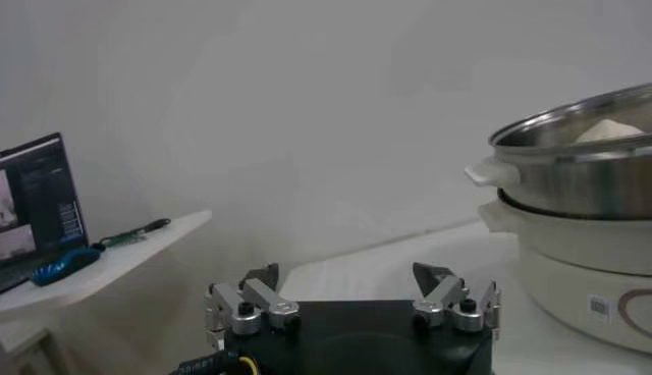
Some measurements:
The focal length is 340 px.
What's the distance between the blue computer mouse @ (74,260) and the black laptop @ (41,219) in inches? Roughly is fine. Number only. 12
